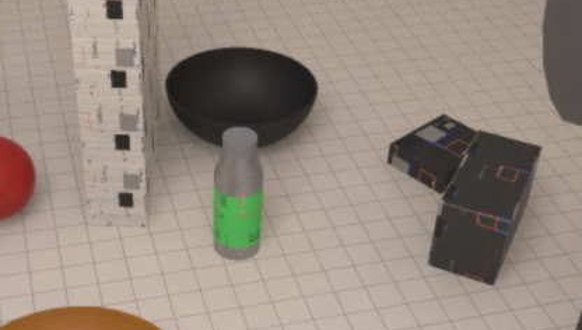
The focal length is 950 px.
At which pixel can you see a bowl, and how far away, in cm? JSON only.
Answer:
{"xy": [241, 92], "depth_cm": 109.4}

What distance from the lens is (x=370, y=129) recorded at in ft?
3.519

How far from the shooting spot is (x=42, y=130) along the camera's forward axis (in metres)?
1.034

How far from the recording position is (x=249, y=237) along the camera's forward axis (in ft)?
2.846

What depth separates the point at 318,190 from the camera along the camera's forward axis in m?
0.974

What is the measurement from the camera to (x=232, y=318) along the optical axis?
2.685 feet

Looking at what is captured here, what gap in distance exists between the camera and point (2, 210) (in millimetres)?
871

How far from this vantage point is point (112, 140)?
2.790ft

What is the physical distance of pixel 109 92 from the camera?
2.695 ft

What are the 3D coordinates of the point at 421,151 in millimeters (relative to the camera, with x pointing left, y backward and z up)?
(-135, -996, 14)

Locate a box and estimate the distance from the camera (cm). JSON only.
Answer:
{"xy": [116, 44], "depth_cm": 79.4}
